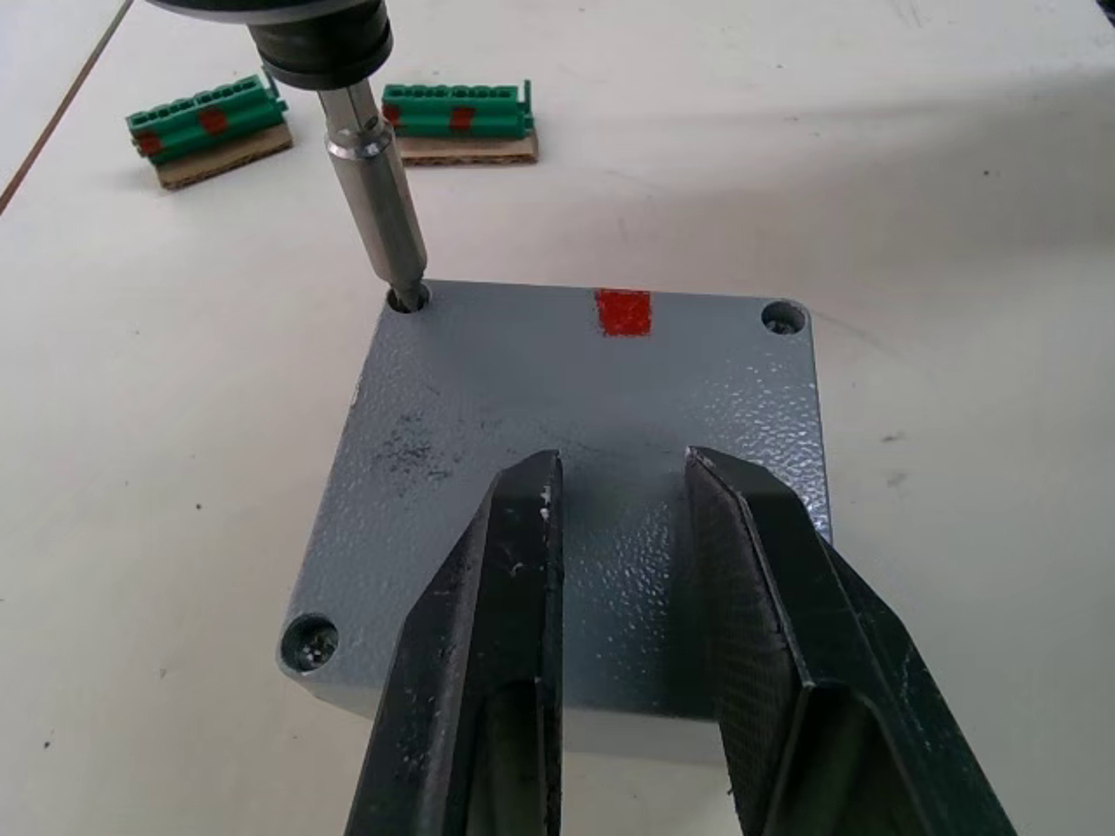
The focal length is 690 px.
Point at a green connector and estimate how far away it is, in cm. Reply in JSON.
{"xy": [168, 131], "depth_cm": 20.9}
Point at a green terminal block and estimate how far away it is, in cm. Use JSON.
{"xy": [420, 112], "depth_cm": 21.4}
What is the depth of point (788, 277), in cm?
19.5
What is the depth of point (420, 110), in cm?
21.4
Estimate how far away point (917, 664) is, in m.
0.062
